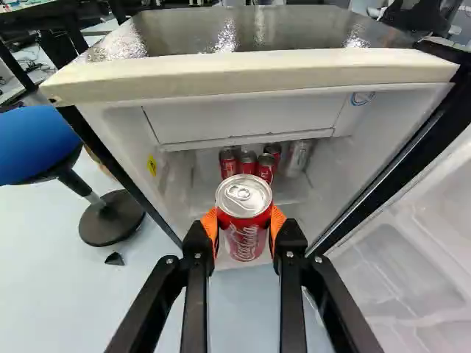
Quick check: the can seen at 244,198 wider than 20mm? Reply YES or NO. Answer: YES
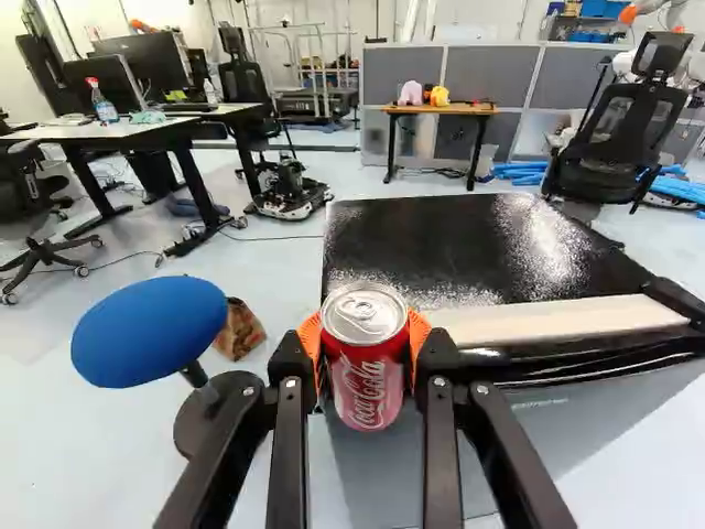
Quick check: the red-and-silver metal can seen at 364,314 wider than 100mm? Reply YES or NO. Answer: NO
